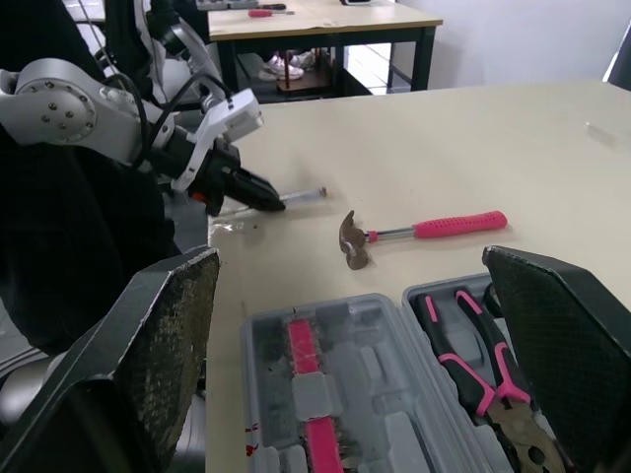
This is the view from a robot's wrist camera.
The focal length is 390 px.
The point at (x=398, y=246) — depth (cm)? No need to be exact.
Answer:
39 centimeters.
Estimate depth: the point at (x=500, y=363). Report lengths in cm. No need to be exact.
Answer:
26 centimeters.
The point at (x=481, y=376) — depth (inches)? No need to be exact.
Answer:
10 inches.
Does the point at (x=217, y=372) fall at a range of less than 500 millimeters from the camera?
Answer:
Yes.
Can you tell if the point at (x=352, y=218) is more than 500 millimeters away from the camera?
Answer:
No.
